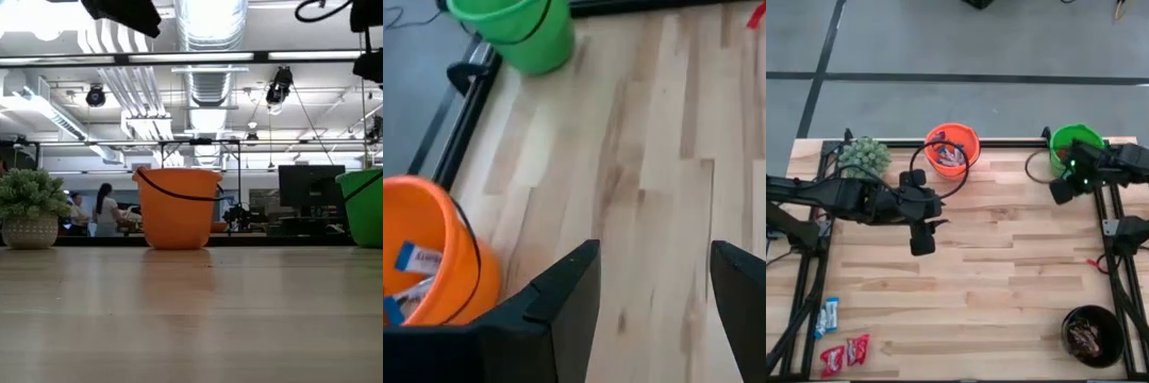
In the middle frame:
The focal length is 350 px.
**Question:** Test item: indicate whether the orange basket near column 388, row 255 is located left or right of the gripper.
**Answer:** Left.

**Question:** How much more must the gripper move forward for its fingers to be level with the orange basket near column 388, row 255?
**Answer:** 233 mm.

